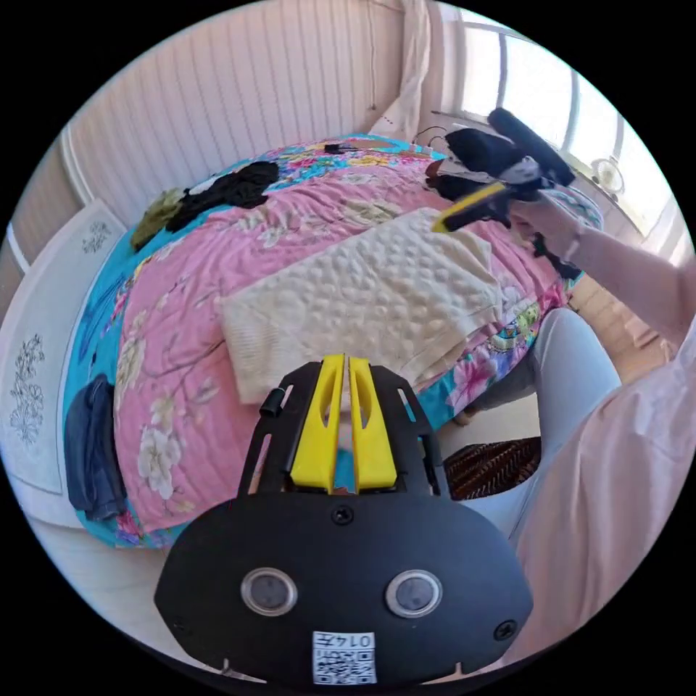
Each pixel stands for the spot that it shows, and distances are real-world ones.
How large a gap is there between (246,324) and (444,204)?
705 millimetres

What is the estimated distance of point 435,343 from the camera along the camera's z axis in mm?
320

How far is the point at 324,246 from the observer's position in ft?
1.534

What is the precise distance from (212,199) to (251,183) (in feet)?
0.696

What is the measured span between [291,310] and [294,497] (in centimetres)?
34.1

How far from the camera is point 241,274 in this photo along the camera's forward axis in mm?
428

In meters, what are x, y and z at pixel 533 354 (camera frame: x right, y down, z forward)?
(0.512, 0.001, 0.440)

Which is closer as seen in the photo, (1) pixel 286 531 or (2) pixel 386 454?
(1) pixel 286 531

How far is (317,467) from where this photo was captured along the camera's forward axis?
63mm

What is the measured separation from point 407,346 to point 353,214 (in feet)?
1.566

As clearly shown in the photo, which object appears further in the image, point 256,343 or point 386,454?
point 256,343

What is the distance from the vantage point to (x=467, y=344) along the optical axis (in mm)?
311

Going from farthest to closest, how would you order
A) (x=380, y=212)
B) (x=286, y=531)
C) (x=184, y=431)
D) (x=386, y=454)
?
(x=380, y=212) → (x=184, y=431) → (x=386, y=454) → (x=286, y=531)

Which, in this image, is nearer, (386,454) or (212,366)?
(386,454)

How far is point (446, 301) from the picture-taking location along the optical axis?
340mm

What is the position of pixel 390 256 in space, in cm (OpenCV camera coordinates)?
(8.4, -21.0, 40.5)

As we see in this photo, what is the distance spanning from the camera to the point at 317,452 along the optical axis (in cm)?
6.8

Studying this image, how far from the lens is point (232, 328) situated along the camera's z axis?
339mm

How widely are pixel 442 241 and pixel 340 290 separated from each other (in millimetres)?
266

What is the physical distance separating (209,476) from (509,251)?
0.844 metres

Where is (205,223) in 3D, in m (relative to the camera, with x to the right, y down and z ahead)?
(-0.560, -0.502, 0.568)

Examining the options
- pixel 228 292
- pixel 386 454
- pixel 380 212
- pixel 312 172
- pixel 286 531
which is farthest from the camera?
pixel 312 172

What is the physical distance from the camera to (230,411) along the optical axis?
11.47 inches
